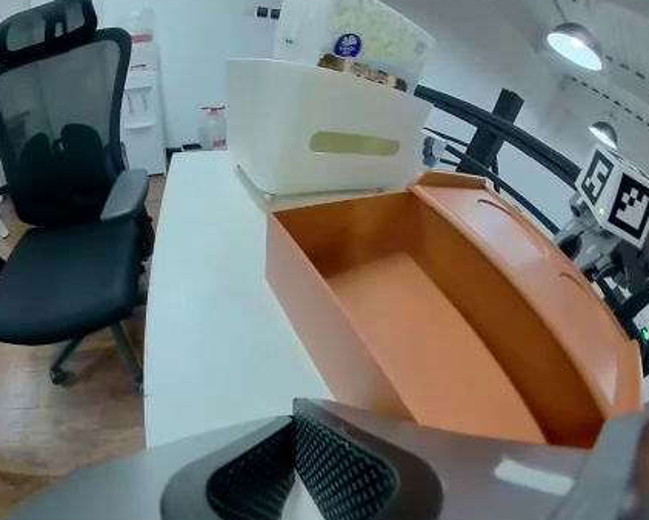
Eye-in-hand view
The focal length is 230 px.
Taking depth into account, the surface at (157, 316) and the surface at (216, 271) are 53 millimetres apart.
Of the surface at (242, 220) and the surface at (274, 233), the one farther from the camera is the surface at (242, 220).
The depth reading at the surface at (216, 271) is 159 millimetres.
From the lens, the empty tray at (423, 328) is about 164 millimetres away.
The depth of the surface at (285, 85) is 157 millimetres.
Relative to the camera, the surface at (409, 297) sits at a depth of 182 millimetres.
